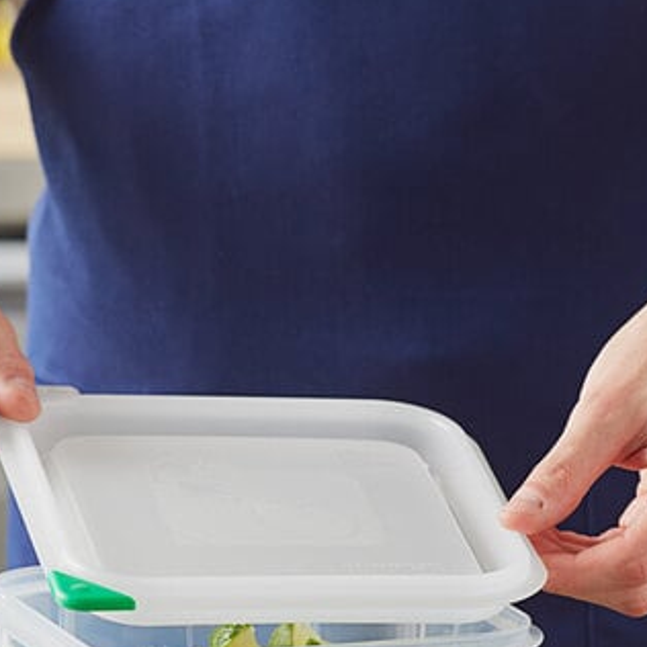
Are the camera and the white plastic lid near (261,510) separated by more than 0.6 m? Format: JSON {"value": true}
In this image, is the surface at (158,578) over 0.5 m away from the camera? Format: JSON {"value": true}
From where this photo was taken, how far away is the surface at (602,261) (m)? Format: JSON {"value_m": 1.42}
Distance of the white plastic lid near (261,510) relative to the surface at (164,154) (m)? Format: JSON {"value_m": 0.35}
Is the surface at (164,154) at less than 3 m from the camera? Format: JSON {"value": true}
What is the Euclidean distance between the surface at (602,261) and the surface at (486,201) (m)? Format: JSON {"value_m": 0.06}
